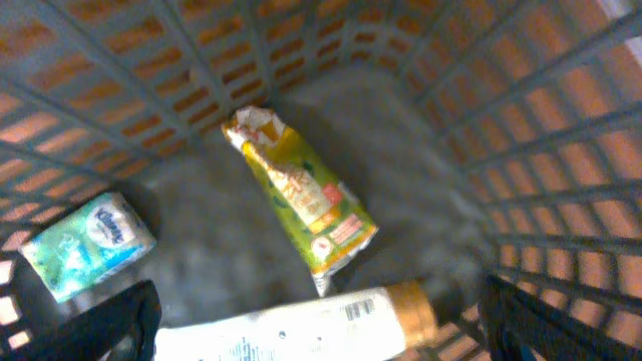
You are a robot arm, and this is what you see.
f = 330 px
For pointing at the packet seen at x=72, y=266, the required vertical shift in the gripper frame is down.
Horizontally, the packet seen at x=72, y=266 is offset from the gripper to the left.
